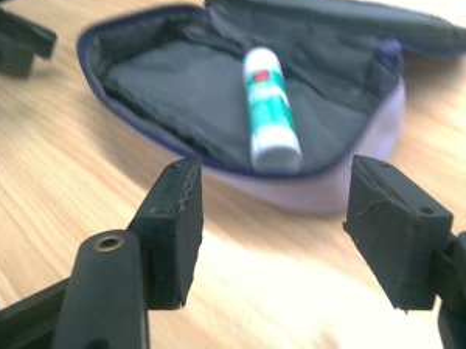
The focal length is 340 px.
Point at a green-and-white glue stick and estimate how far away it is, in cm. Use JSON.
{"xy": [272, 107], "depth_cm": 18.4}
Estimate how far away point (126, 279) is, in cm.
5.7
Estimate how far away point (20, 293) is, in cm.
16.1
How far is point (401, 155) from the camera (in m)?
0.195
